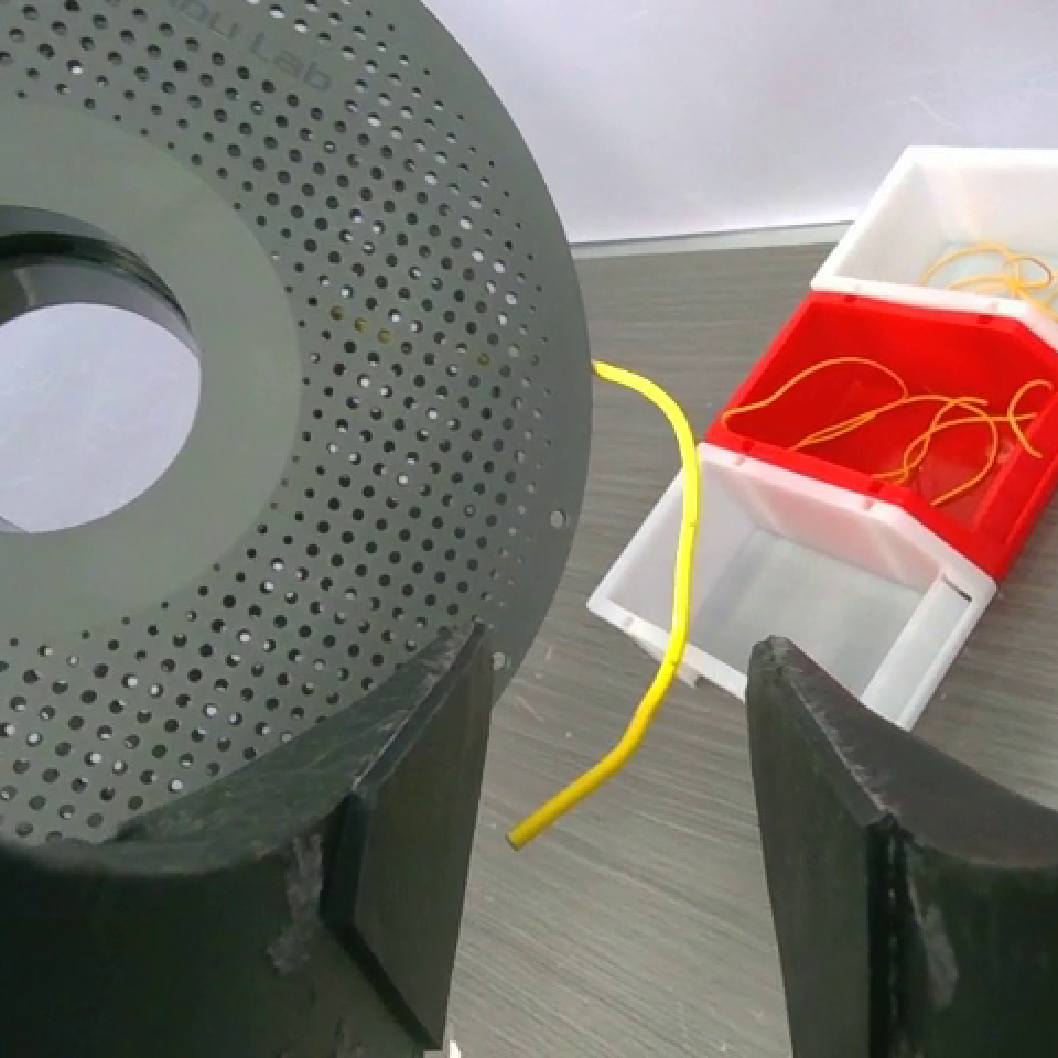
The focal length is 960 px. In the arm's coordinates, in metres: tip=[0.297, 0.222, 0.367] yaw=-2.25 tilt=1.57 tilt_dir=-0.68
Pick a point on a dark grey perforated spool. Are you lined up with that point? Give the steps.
Dark grey perforated spool: pixel (18, 682)
Going straight down, the gripper lands: below the image
Offset right in the image ≈ -0.085 m
Offset up in the image ≈ -0.002 m
Image right, in the arm's axes = (cos(yaw), sin(yaw)) = (cos(-2.25), sin(-2.25)) = (-0.628, -0.778)
Image up, in the arm's axes = (-sin(yaw), cos(yaw)) = (0.778, -0.628)
Move = offset right · image right + offset up · image up = -0.085 · (-0.628, -0.778) + (-0.002) · (0.778, -0.628) = (0.052, 0.067) m
New position = tip + move = (0.297, 0.222) + (0.052, 0.067) = (0.349, 0.289) m
Length of the move = √(0.052² + 0.067²) = 0.085 m
Lined up (within 0.02 m)? 0.085 ≥ 0.02, so no
